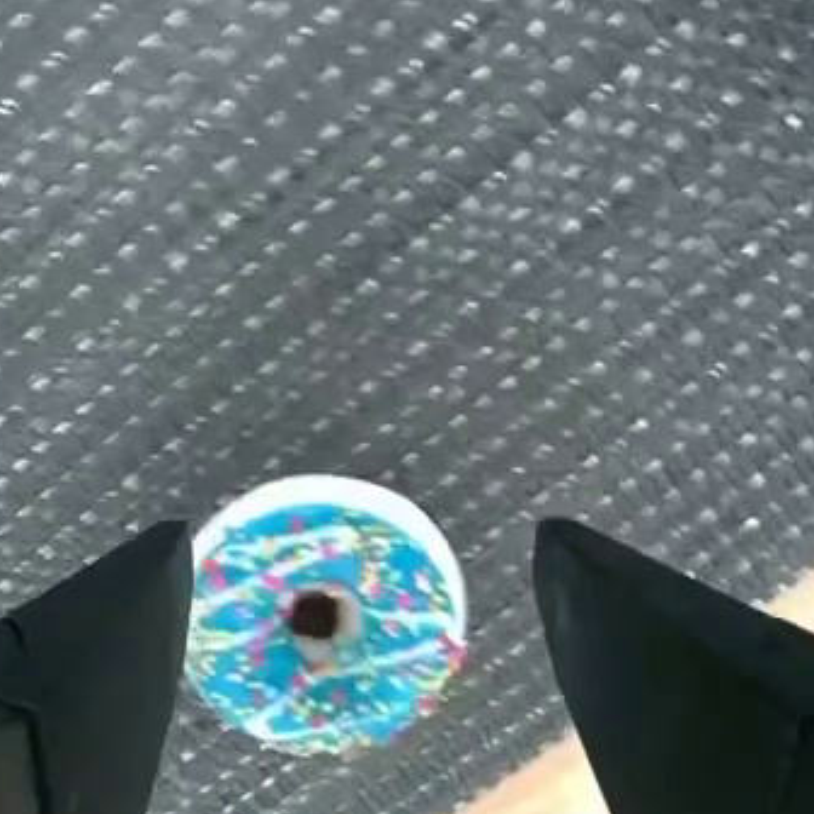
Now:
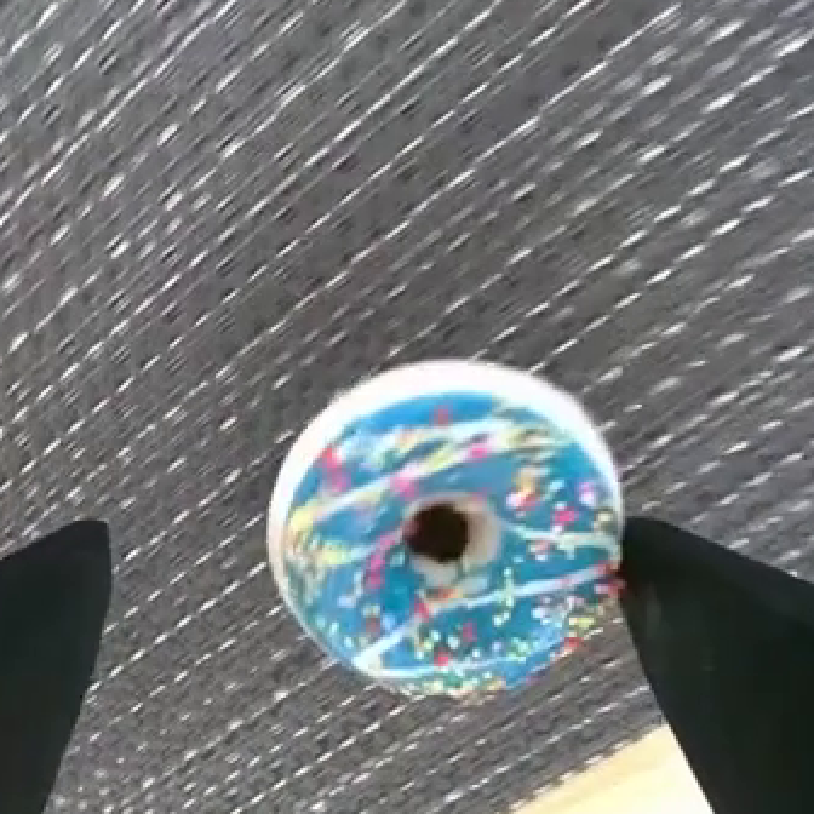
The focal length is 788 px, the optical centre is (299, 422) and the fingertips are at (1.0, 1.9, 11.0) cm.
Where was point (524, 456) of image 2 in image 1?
[367, 554]
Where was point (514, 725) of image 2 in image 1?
[390, 776]
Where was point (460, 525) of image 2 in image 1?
[332, 608]
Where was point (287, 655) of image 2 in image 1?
[190, 721]
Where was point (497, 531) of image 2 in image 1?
[358, 613]
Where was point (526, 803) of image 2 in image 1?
out of view
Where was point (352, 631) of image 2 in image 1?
[241, 702]
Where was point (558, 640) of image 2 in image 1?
[412, 702]
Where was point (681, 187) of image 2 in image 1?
[492, 333]
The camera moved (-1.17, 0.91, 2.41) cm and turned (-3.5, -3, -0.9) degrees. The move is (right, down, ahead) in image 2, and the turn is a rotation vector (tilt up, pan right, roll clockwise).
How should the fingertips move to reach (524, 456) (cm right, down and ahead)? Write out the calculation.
Same point in image 1: (367, 554)
Lens distortion: small
With the camera's turn undone = (367, 554) rotated by (3.5, 3, 0.9) degrees = (406, 507)
Disparity in x = 406 - 524 = -118 px
Pixels from centre = 406 - 299 = 107 px
Depth = (focal length · move right - pixels from centre · move ahead) / disparity = (788 · (-1.17) - 107 · 2.41) / (-118) = (-921.96 - 257.87) / (-118) = -1179.83 / (-118) = 10.0 cm
Right of the camera = (x - centre x) · depth / focal length = (524 - 299) · 10.0 / 788 = 2.9 cm
Down from the camera = (y - centre y) · depth / focal length = (456 - 422) · 10.0 / 788 = 0.4 cm
Offset = (right, down, depth) - fingertips = (2.9, 0.4, 10.0) - (1.0, 1.9, 11.0) = (1.9, -1.5, -1.0) cm
Would the fingertips close on that exact spot? maybe
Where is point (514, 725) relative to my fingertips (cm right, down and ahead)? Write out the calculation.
Same point in image 1: (390, 776)
Lens distortion: small
With the camera's turn undone = (390, 776) rotated by (3.5, 3, 0.9) degrees = (424, 724)
Disparity in x = 424 - 514 = -90 px
Pixels from centre = 424 - 299 = 125 px
Depth = (focal length · move right - pixels from centre · move ahead) / disparity = (788 · (-1.17) - 125 · 2.41) / (-90) = (-921.96 - 301.25) / (-90) = -1223.21 / (-90) = 13.6 cm
Right of the camera = (x - centre x) · depth / focal length = (514 - 299) · 13.6 / 788 = 3.7 cm
Down from the camera = (y - centre y) · depth / focal length = (725 - 422) · 13.6 / 788 = 5.2 cm
Offset = (right, down, depth) - fingertips = (3.7, 5.2, 13.6) - (1.0, 1.9, 11.0) = (2.7, 3.3, 2.6) cm
Would the fingertips close on that exact spot? no
